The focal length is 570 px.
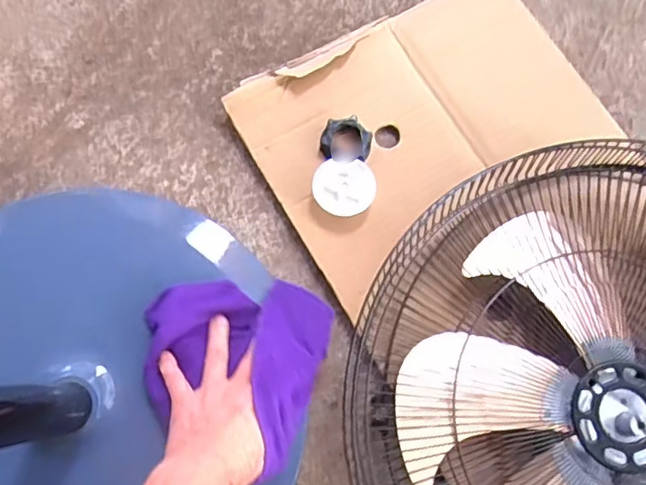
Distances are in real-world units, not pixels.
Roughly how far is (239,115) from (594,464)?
484mm

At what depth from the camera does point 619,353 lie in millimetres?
534

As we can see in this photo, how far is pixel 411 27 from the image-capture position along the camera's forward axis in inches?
25.24

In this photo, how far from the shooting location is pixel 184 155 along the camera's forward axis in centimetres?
61.9

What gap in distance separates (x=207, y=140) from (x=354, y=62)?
186 mm

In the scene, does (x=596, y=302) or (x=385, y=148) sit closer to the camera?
(x=596, y=302)

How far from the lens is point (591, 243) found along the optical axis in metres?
0.56

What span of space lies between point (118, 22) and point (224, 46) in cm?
12.8

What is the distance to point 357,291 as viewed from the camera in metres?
0.56

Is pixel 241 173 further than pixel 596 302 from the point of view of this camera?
Yes

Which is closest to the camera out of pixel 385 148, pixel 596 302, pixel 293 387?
pixel 293 387

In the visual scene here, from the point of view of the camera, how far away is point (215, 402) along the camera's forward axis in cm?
45.7

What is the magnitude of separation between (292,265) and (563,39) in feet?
1.35

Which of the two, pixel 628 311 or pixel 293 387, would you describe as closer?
pixel 293 387

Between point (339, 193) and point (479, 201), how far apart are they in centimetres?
14.2

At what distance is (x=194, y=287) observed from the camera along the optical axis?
0.51m

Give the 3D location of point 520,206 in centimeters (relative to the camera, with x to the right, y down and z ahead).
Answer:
(19.8, -3.6, 56.5)

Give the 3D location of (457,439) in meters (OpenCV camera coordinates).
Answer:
(0.120, 0.175, 0.505)

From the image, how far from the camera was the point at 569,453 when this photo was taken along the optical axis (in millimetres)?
507

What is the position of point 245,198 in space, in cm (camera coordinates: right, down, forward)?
(-8.4, -4.7, 60.9)

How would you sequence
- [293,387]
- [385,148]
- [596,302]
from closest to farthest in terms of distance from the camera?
[293,387], [596,302], [385,148]

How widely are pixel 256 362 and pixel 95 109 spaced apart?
35.5cm

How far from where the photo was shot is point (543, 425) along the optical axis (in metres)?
0.52
